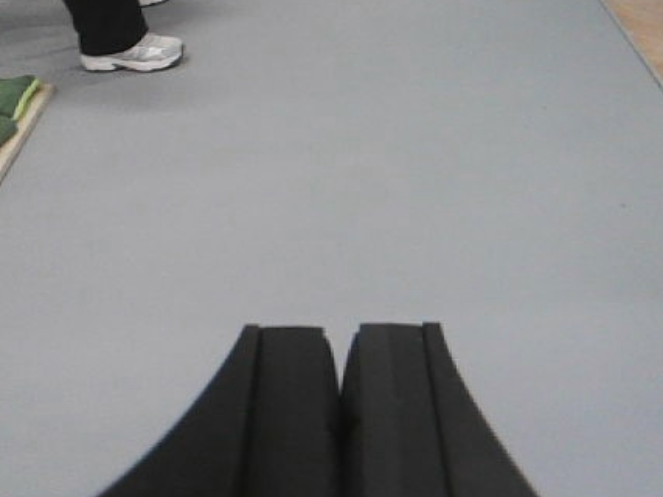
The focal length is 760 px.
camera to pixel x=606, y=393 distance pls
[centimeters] Approximately 117.6 centimeters
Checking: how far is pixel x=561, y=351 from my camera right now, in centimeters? Approximately 124.2 centimeters
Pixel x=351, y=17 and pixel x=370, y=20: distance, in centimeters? Approximately 6.6 centimeters
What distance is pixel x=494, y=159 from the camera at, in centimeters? Approximately 166.5 centimeters
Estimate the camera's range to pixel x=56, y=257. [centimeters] Approximately 153.3 centimeters
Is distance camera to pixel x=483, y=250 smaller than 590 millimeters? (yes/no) No
